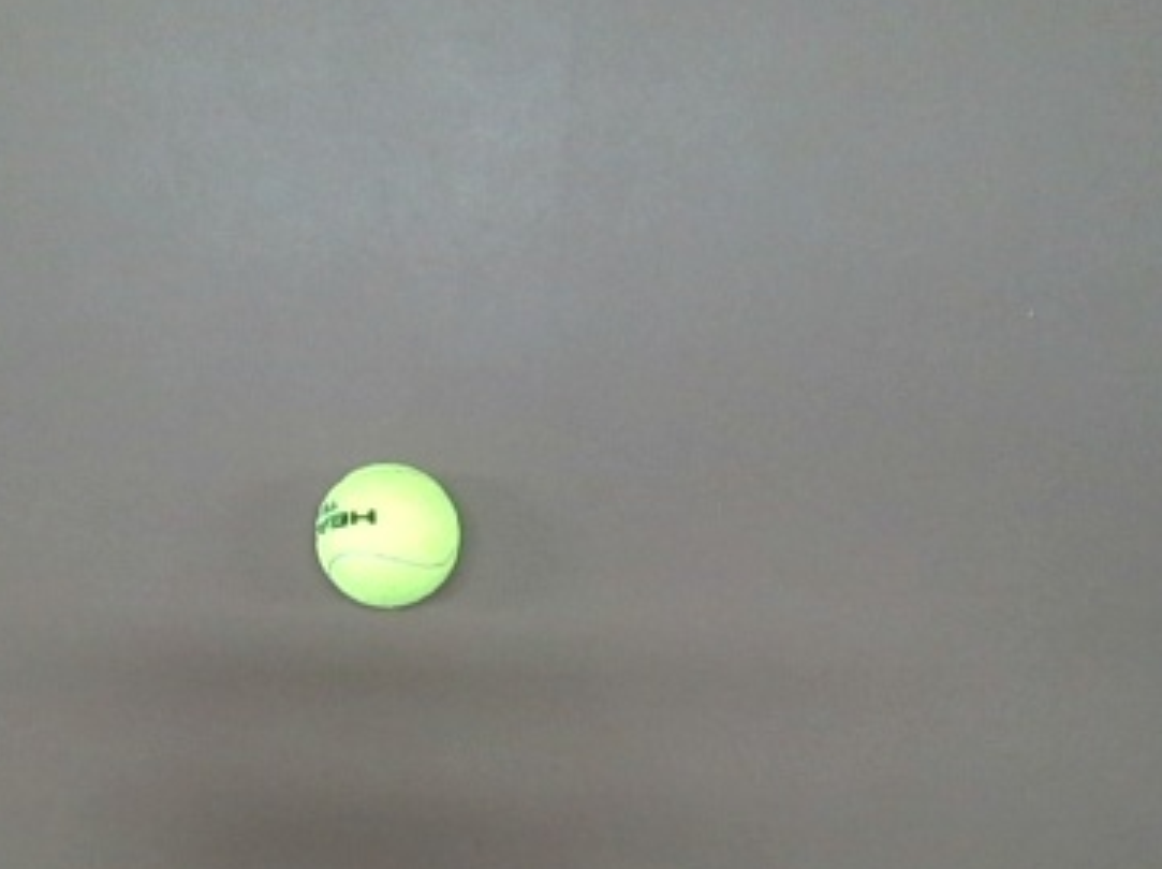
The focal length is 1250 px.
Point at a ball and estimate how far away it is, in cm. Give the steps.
Pixel: (387, 535)
Edges: (313, 537), (461, 537)
Apparent size = 461 - 313 = 148 px
Physical size ≈ 6.6 cm
Depth = focal length × physical size / apparent size = 1250 × 6.6 / 148 = 55.7 cm
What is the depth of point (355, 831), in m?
0.637
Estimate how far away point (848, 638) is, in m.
0.611
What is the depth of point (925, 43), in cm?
55.2
